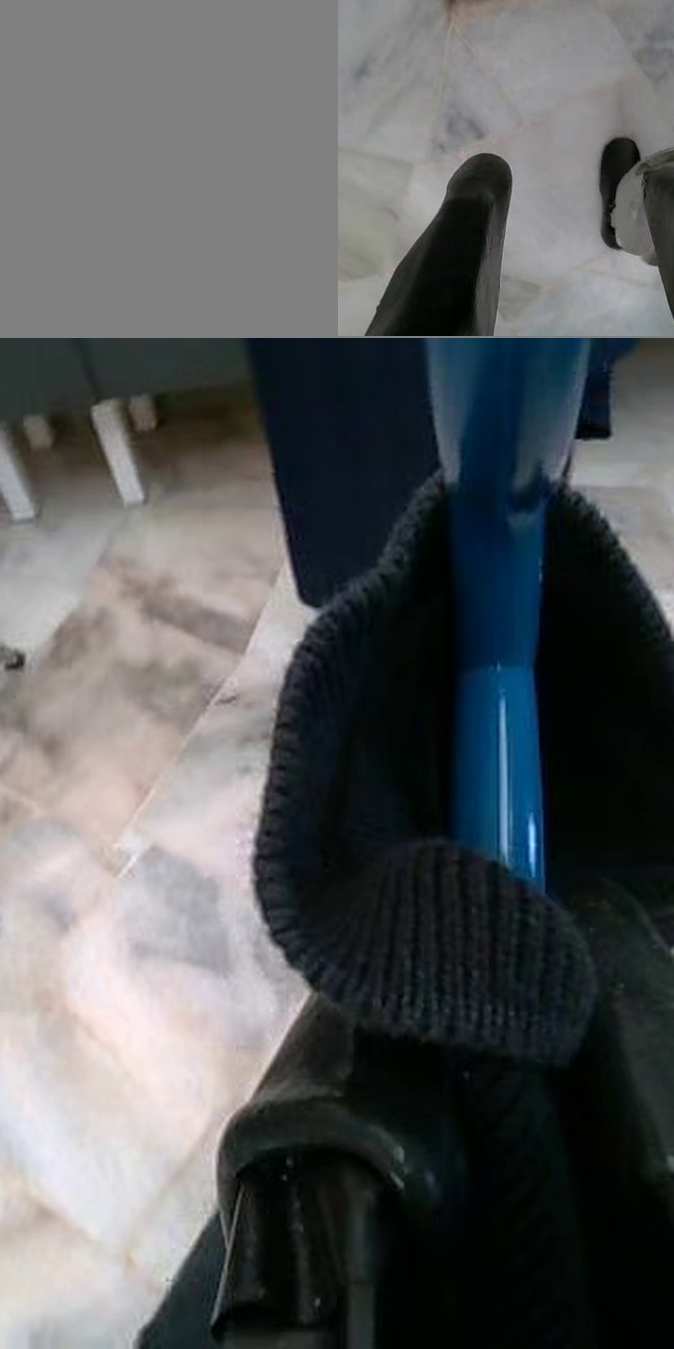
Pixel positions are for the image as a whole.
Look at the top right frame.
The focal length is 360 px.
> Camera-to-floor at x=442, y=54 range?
The depth is 66.7 cm.
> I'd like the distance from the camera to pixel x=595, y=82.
About 61.1 cm from the camera.
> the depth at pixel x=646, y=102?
59.7 cm, roughly.
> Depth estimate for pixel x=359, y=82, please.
Close to 70.7 cm.
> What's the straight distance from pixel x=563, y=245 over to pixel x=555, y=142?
Estimated: 18.5 cm.
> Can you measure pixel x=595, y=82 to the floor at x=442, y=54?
Best guess: 28.2 cm.
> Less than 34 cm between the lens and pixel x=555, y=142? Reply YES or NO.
NO.
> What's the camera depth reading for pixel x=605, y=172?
It's about 59.4 cm away.
